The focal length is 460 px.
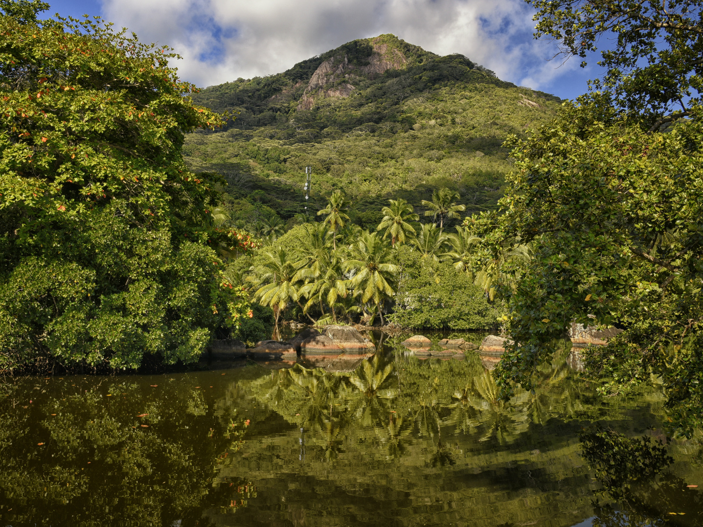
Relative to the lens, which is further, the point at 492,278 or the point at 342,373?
the point at 342,373

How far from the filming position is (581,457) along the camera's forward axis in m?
8.76

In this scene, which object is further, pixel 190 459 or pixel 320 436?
pixel 320 436

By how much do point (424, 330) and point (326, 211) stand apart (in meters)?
17.3

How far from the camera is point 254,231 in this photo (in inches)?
2127

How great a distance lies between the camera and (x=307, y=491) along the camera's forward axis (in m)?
7.07

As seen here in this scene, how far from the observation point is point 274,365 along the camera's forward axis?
2156 cm

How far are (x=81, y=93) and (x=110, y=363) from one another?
849 centimetres

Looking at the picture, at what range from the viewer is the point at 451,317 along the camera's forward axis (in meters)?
38.2

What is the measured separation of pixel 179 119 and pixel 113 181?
4.07m

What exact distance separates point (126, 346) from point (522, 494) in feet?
41.5

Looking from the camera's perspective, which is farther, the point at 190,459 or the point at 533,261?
the point at 190,459

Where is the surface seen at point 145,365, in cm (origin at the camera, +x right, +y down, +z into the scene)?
(-824, 409, 1805)

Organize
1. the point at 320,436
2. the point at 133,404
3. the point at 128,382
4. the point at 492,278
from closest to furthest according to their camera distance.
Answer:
the point at 492,278
the point at 320,436
the point at 133,404
the point at 128,382

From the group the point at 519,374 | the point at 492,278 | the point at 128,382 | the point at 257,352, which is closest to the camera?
the point at 519,374

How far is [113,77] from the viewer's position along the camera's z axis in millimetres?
15594

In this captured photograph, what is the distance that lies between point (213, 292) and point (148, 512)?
11423 millimetres

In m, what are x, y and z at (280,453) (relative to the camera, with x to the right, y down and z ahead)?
(-1.35, 3.60, 8.69)

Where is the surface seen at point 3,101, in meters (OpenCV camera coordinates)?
(-9.23, -4.29, 11.87)

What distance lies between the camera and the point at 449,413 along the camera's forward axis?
492 inches

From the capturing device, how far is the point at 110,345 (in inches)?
572

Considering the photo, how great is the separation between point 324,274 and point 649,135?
104 ft

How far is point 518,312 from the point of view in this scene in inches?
234
